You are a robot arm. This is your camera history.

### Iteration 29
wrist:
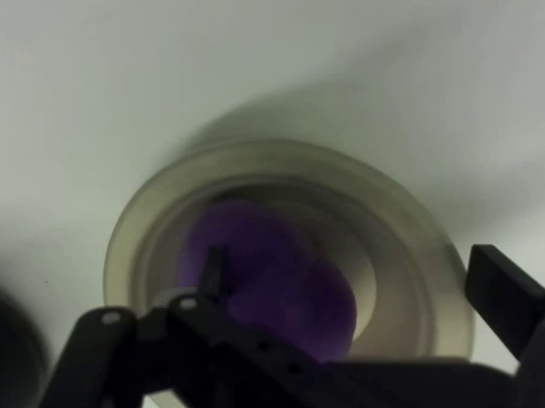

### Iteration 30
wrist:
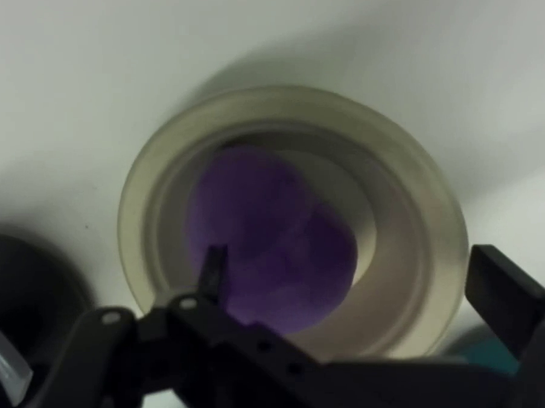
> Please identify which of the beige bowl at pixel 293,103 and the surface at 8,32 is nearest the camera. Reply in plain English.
In the comparison between the beige bowl at pixel 293,103 and the surface at 8,32, the closer to the camera is the beige bowl at pixel 293,103.
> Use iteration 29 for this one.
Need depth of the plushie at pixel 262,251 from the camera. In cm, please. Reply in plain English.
The plushie at pixel 262,251 lies at roughly 17.1 cm from the camera.
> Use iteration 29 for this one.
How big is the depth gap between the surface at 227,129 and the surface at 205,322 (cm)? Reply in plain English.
Depth-wise, the surface at 227,129 exceeds the surface at 205,322 by 9.8 cm.
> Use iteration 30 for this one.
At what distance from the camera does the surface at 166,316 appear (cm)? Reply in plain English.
From the lens, the surface at 166,316 is about 11.3 cm away.
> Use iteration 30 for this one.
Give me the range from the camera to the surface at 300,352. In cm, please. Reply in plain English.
From where the picture was taken, the surface at 300,352 is about 9.1 cm away.
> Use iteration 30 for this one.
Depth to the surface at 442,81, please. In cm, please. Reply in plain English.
The surface at 442,81 appears at a camera distance of 19.5 cm.
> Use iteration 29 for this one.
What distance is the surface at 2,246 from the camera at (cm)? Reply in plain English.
The distance from the camera to the surface at 2,246 comes out to 25.1 cm.
